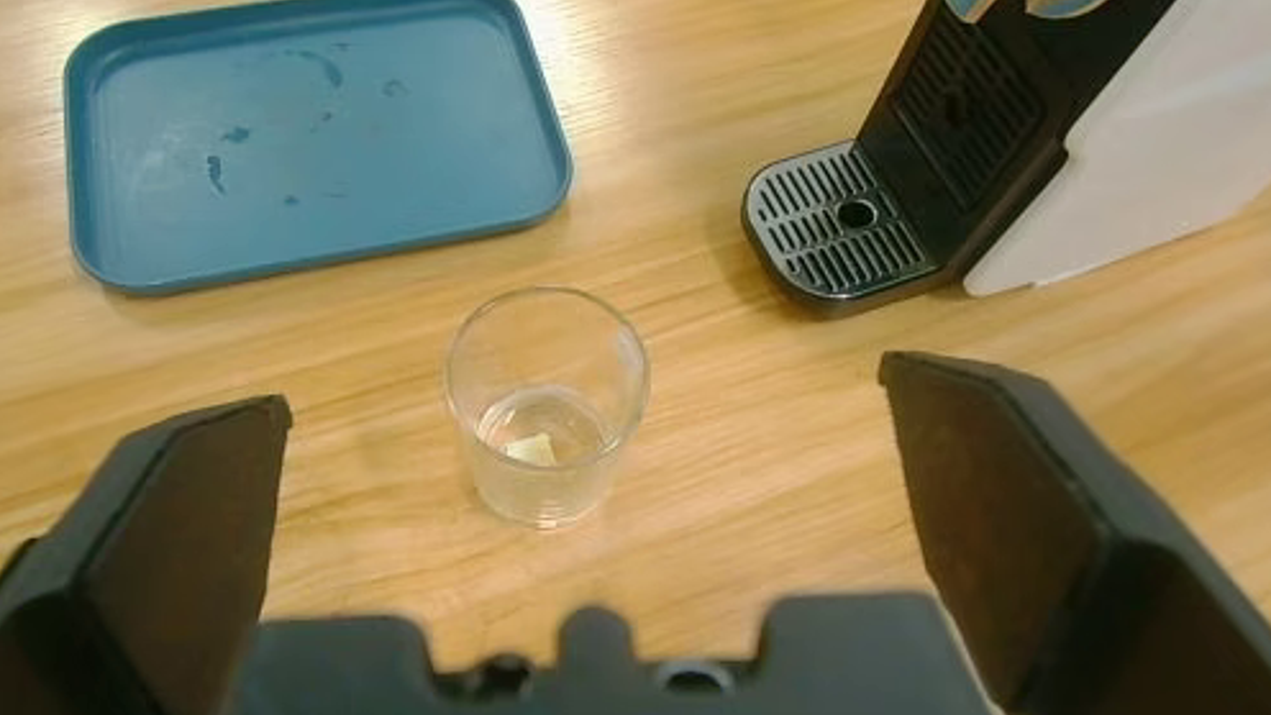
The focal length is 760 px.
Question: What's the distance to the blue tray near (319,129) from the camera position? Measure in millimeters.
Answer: 395 mm

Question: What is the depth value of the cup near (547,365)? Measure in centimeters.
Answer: 35.5 cm

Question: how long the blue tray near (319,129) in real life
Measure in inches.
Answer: 9.6 in

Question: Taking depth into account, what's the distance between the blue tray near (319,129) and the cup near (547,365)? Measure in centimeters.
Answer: 17.9 cm

